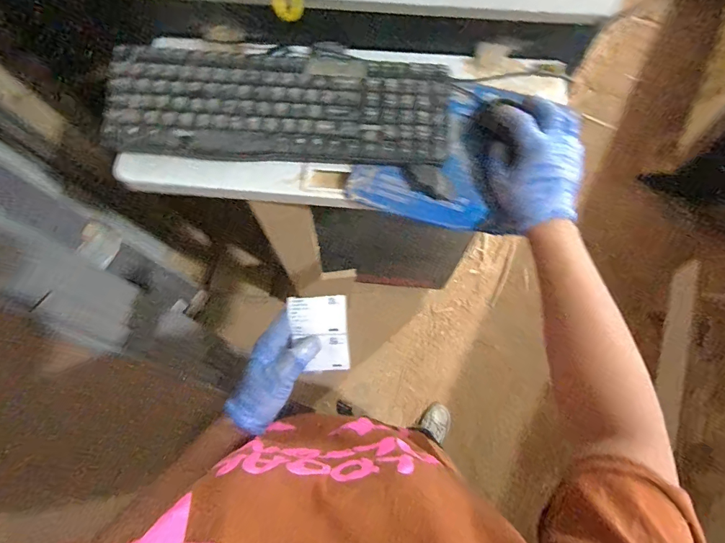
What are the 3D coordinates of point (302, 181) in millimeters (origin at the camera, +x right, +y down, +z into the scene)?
(-71, -107, 473)

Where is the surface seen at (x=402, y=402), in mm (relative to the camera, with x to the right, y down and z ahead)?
(150, 492, 1496)

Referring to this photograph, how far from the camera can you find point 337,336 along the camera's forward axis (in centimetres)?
43.5

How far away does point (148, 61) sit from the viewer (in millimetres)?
473

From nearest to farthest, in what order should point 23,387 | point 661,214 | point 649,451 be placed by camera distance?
point 649,451 → point 23,387 → point 661,214

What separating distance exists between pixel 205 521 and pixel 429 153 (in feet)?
1.33

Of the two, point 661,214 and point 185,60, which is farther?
point 661,214

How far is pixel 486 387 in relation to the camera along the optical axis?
153.2 cm

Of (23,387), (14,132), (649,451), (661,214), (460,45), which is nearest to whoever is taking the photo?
(649,451)

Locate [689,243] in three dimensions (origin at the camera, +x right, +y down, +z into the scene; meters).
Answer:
(1.112, -0.097, 1.360)

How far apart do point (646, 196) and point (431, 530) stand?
5.883ft

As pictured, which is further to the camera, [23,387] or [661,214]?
[661,214]

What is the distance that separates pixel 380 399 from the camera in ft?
4.87

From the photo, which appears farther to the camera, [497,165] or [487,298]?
[487,298]

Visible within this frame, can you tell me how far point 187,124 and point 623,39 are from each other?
90.31 inches

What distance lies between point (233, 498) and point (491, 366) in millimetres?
1398

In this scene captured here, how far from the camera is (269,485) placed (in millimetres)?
301

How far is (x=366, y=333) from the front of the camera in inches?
60.26

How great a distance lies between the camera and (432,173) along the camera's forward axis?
0.46 meters

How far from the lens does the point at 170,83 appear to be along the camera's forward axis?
46.2 cm

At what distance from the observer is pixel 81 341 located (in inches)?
30.43

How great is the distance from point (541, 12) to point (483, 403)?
4.474 ft

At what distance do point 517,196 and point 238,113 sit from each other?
0.33 m
